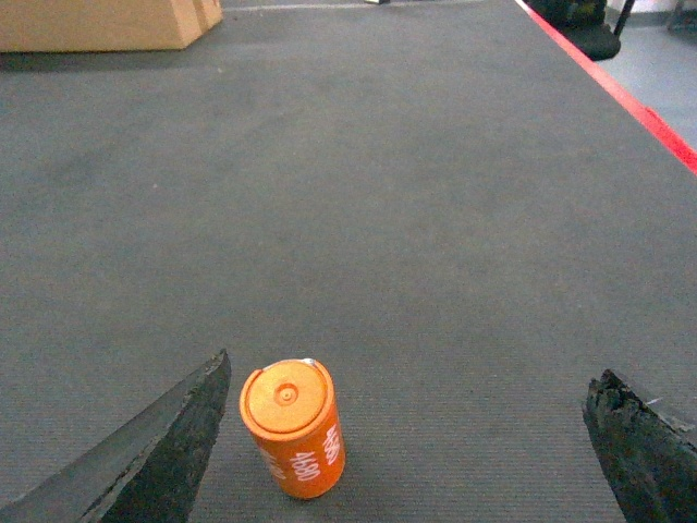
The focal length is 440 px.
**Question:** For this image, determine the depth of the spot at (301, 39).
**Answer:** 93.8 cm

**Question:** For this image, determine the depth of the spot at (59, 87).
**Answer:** 77.6 cm

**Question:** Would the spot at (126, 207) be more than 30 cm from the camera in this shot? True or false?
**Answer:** true

